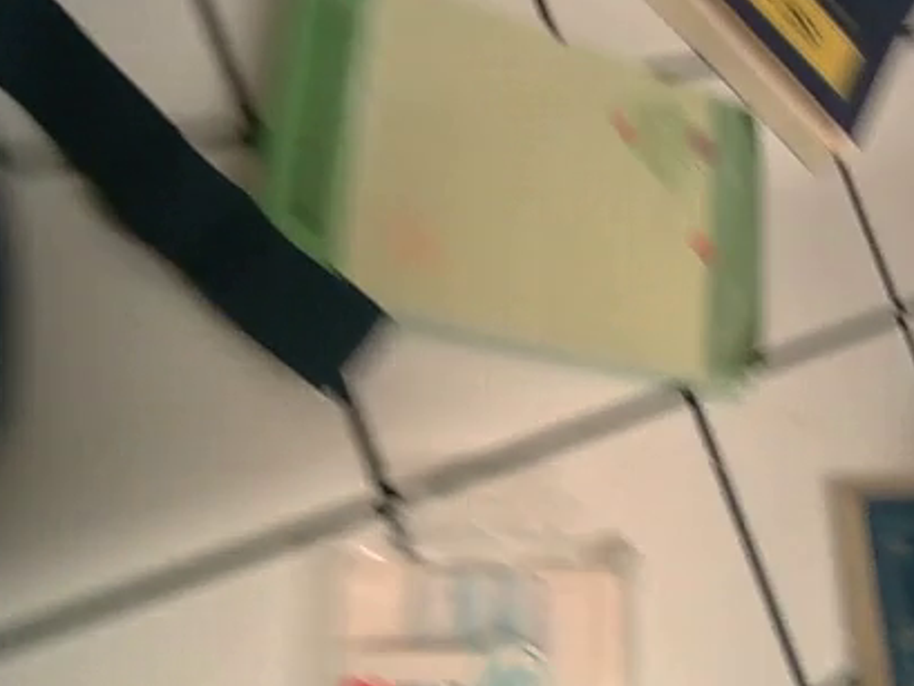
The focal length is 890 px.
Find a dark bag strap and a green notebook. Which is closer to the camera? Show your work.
Dark bag strap: pixel (115, 193), depth ≈ 19.9 cm
Green notebook: pixel (517, 193), depth ≈ 23.4 cm
Compare the depths: 19.9 < 23.4
Closer: dark bag strap
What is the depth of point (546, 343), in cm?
23.2
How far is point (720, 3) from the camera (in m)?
0.28
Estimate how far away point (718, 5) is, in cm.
28.3
